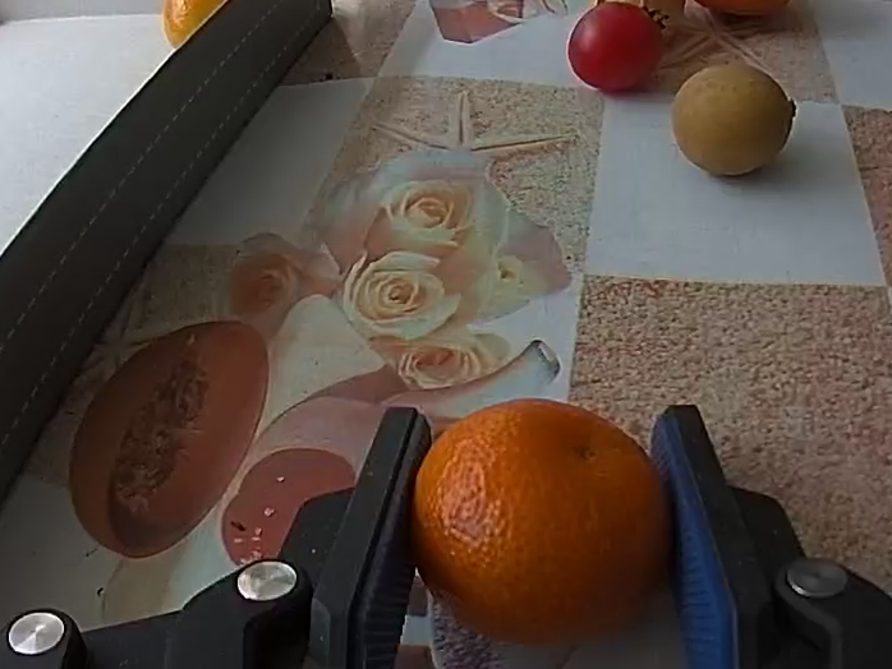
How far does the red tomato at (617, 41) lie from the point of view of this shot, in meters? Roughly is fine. The depth is 0.20 m.
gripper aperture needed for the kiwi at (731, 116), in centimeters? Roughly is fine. That'd be about 3 cm.
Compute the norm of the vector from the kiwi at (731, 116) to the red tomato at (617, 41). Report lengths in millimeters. Approximately 44 mm.
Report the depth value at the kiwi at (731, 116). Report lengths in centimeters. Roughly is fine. I'd estimate 17 cm.
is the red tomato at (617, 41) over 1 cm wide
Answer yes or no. Yes.
